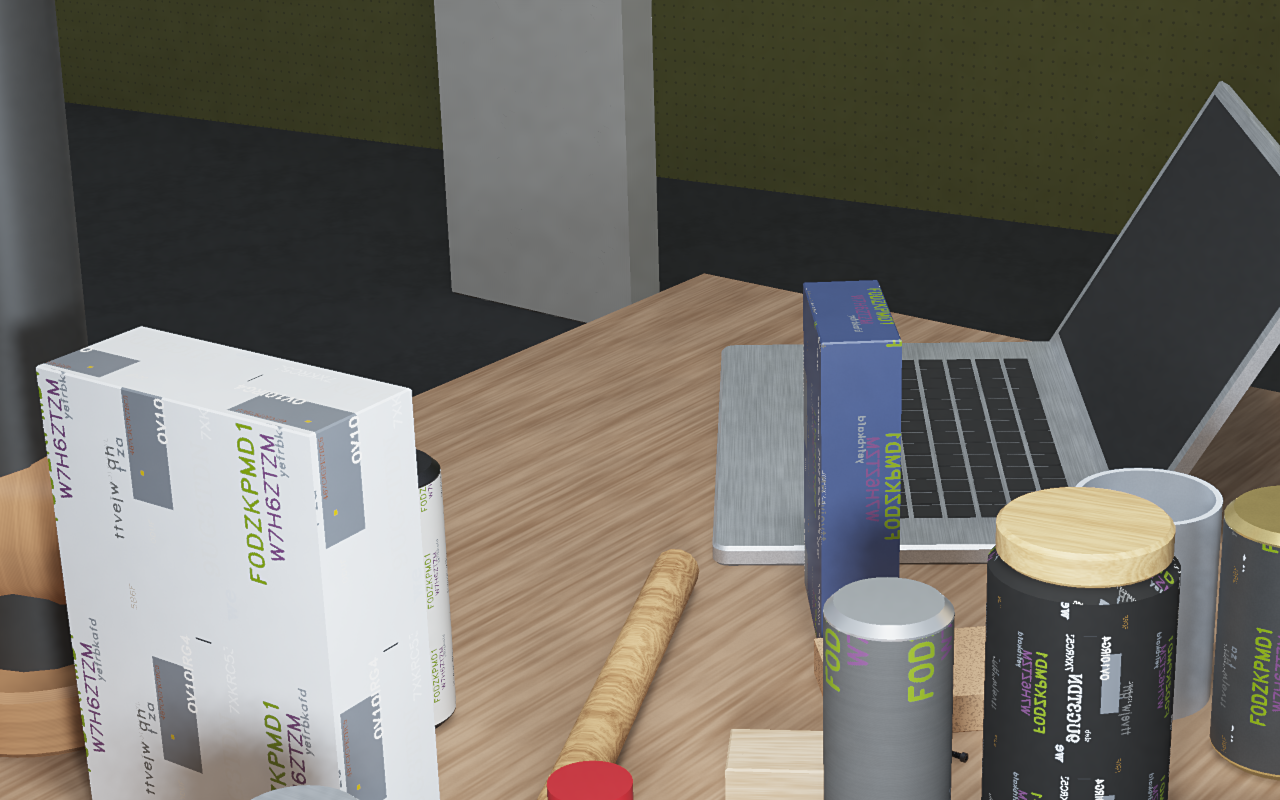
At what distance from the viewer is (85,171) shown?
15.436 feet

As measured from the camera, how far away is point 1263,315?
4.059 ft

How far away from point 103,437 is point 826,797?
33.8 centimetres

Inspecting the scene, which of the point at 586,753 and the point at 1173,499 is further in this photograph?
the point at 1173,499

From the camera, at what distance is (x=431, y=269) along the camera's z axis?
400.4 cm

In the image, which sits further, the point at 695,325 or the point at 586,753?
the point at 695,325

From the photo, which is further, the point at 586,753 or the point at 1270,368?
the point at 1270,368

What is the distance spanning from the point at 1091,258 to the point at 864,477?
2.907 metres

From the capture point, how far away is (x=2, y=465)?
42.40 inches

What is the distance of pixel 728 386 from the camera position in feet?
4.981

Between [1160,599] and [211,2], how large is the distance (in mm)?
4303

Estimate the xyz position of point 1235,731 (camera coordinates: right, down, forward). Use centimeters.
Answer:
(27.2, 15.1, 105.1)

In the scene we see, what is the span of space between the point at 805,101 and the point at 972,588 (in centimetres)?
313.5

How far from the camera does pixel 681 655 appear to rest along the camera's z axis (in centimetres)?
118.4

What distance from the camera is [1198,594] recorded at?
108.7cm

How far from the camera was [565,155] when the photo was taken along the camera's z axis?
3.619 metres

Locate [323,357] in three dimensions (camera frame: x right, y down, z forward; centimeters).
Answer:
(-49.4, -6.6, 359.0)
